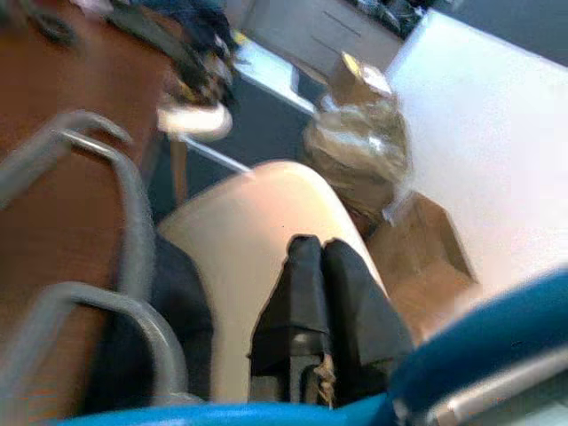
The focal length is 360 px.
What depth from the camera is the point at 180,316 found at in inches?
10.34

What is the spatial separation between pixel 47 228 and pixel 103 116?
0.13m

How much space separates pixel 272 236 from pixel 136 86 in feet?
0.64

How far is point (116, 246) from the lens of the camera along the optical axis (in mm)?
203

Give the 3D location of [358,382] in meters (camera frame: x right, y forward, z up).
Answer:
(0.014, 0.066, -0.032)

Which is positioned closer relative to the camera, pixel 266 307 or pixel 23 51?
pixel 266 307

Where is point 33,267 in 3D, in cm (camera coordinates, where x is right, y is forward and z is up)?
(-12.0, 17.1, -2.9)

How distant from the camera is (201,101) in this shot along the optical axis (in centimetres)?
101.9

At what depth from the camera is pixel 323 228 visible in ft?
0.95

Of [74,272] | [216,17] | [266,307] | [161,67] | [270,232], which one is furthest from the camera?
[216,17]

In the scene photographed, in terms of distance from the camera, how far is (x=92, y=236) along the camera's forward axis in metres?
0.20

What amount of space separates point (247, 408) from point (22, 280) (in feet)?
0.50

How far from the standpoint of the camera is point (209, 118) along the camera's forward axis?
3.337ft

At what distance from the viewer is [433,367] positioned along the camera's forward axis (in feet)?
0.18

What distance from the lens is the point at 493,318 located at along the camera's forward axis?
0.05 meters

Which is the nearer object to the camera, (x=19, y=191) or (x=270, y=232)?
(x=19, y=191)

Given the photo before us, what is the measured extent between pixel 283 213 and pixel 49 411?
8.31 inches

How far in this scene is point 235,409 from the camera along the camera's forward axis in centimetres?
6.1

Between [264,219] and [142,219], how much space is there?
0.380 feet

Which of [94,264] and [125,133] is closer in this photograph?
[94,264]

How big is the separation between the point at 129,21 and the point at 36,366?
0.41m

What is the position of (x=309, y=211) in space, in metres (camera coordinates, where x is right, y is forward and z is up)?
(0.021, 0.306, -0.004)

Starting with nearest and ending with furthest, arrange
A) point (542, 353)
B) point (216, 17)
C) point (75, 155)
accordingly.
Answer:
1. point (542, 353)
2. point (75, 155)
3. point (216, 17)
